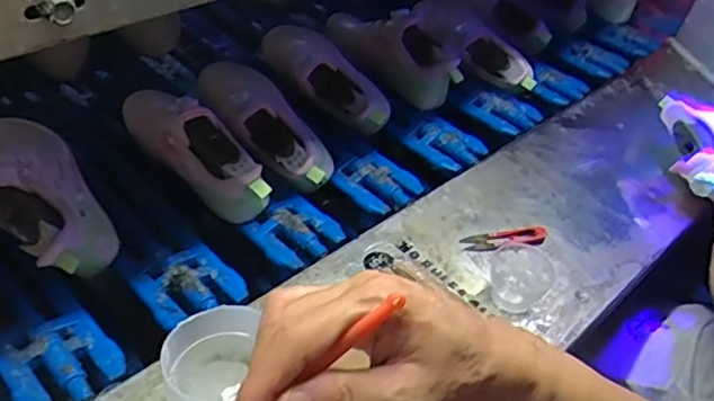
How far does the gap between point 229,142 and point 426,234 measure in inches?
9.51

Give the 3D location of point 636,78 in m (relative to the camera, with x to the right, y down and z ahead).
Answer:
(0.453, -0.198, 1.027)

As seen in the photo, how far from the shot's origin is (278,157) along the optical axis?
750 mm

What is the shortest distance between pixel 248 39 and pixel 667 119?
688 mm

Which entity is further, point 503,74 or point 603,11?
point 603,11

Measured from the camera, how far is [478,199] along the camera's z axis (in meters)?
0.763

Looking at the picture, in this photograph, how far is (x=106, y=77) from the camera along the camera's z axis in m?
0.946

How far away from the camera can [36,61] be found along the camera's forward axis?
845mm

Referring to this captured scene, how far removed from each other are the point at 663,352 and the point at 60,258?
0.707 meters

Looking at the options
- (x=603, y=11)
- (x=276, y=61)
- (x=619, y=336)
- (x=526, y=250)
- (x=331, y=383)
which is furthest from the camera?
(x=603, y=11)

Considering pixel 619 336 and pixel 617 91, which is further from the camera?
pixel 617 91

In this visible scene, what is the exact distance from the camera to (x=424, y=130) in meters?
0.896

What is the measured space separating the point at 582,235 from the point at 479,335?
480 millimetres

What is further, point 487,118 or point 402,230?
point 487,118

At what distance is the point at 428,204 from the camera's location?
746 mm

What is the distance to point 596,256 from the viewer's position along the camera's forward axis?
72.0 cm

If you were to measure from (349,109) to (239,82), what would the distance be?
0.524 ft

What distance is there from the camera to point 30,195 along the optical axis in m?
0.632

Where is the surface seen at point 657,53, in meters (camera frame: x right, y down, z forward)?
(0.557, -0.273, 1.179)

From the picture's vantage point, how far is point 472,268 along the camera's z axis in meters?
0.681

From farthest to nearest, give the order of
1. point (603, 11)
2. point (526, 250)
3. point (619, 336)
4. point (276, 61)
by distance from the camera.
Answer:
1. point (603, 11)
2. point (276, 61)
3. point (619, 336)
4. point (526, 250)

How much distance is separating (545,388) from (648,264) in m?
0.486

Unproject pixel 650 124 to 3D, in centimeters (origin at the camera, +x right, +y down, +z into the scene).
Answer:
(39.8, -10.3, 86.1)
